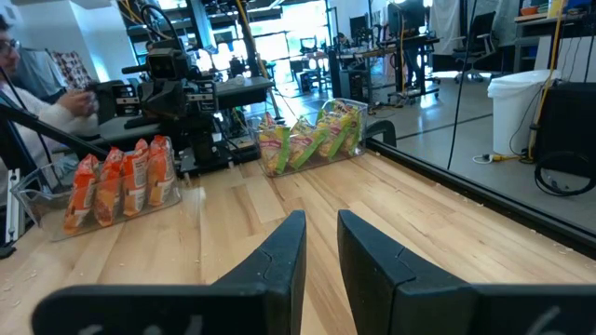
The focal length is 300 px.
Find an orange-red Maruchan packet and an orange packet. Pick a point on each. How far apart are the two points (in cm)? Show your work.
Orange-red Maruchan packet: pixel (86, 175), depth ~ 53.0 cm
Orange packet: pixel (108, 186), depth ~ 53.7 cm
Offset in the image plane ~ 4.1 cm
Depth offset = 53.7 - 53.0 = 0.7 cm
Straight-line distance = sqrt(offset in the image plane**2 + depth offset**2) = sqrt(4.1**2 + 0.7**2) = 4.2 cm
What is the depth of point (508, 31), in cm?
404.4
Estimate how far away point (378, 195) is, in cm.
49.7
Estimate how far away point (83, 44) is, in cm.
423.2
